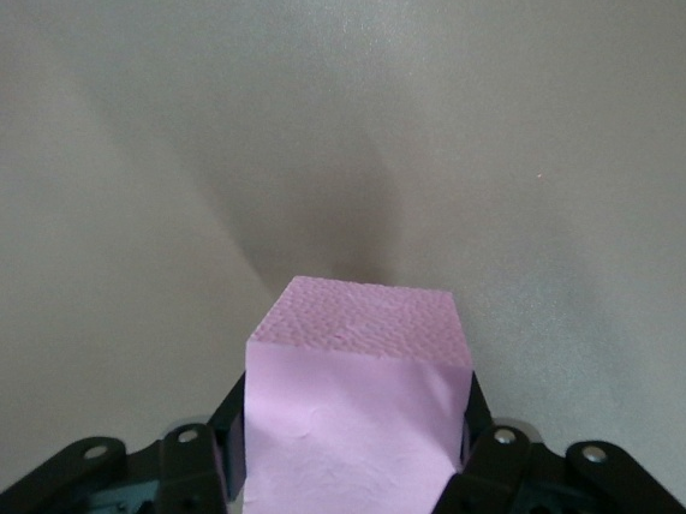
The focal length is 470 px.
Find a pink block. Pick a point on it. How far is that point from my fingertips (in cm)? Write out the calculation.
Where the fingertips would meet: pixel (358, 406), depth ~ 16.4 cm
Pink block: pixel (358, 369), depth ~ 12.4 cm
Forward = object depth - fingertip depth = 12.4 - 16.4 = -4.0 cm
Right of the fingertips ~ 0.2 cm
Down from the fingertips ~ -2.5 cm
Straight-line distance = sqrt(forward**2 + right**2 + down**2) = sqrt((-4.0)**2 + 0.2**2 + (-2.5)**2) = 4.7 cm
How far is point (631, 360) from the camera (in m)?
0.246
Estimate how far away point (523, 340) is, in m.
0.245
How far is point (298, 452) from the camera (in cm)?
12.7
